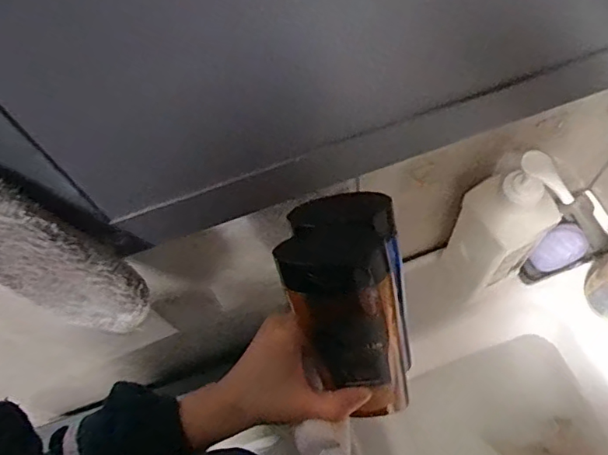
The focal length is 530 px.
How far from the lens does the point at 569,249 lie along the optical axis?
2.396ft

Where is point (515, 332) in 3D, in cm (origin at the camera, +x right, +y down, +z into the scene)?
(30.3, 15.0, 76.3)

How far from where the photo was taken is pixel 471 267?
664 millimetres

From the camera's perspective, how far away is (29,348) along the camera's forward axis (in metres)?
0.58

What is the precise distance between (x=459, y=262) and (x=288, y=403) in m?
0.38

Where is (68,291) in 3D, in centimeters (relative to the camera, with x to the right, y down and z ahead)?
(-14.8, 4.0, 33.7)

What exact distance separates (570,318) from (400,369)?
46.7cm

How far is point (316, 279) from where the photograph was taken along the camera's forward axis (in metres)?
0.33

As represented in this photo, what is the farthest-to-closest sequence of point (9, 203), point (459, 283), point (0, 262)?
1. point (459, 283)
2. point (0, 262)
3. point (9, 203)

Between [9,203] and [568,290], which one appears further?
[568,290]

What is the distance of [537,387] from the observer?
742 mm

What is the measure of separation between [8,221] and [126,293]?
0.10 meters

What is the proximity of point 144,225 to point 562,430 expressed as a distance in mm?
649

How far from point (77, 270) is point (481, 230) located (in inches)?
17.34

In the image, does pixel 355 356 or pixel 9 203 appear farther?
pixel 355 356

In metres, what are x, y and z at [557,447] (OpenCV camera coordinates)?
(0.343, 0.299, 0.725)

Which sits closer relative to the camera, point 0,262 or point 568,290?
point 0,262

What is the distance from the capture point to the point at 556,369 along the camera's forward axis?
0.74 m

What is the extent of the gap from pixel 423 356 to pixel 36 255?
0.58m

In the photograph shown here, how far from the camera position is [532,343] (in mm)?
756

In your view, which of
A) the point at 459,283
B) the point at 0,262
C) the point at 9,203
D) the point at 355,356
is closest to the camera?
the point at 9,203

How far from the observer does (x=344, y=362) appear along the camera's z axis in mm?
367

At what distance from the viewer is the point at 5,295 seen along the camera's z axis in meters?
0.48
